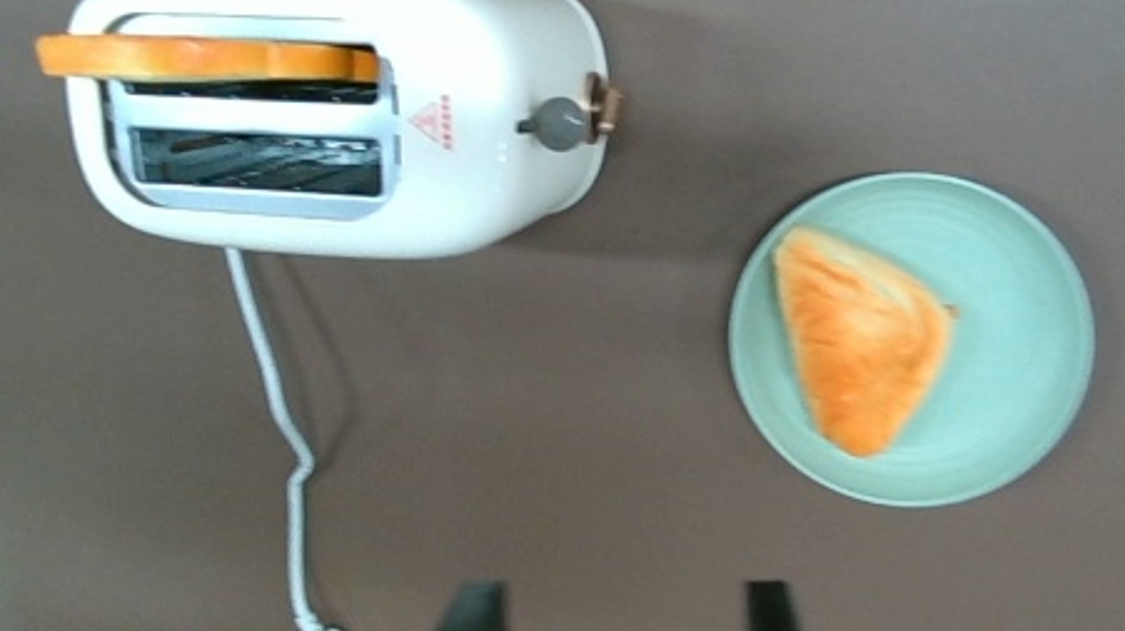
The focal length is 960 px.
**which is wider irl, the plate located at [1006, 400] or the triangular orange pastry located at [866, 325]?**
The plate

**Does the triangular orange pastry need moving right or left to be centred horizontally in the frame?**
Left

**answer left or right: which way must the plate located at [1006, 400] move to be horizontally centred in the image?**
Left

